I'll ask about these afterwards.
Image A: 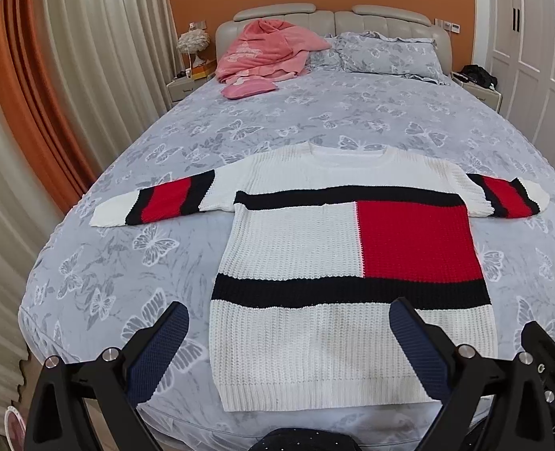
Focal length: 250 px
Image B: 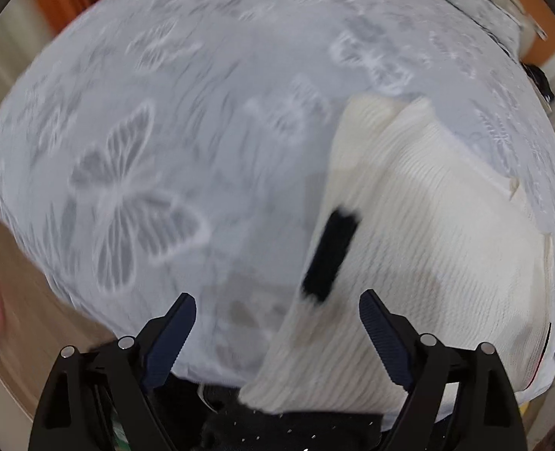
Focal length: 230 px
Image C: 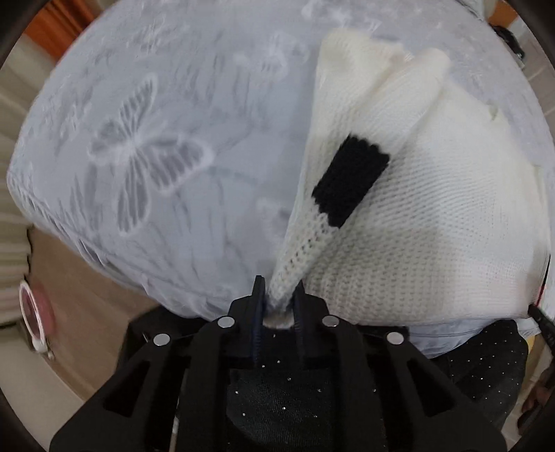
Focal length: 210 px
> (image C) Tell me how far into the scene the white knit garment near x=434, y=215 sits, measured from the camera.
12.1 cm
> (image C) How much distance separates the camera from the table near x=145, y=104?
15.8 cm
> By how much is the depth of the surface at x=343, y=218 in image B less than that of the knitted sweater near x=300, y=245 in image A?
26.6 cm
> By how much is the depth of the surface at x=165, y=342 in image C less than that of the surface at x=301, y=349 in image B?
4.7 cm
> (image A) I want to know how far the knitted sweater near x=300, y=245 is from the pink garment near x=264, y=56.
130.5 cm
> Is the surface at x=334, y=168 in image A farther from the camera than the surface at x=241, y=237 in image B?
yep
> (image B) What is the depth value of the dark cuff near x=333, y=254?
11.5 cm
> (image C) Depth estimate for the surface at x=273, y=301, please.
10.2 cm
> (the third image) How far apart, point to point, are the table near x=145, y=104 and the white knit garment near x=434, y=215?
27.0 cm
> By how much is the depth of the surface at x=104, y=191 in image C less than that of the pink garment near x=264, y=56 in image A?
103.7 cm
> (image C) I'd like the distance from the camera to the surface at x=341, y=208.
9.9 cm
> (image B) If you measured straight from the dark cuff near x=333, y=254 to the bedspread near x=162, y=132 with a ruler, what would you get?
16.5 cm
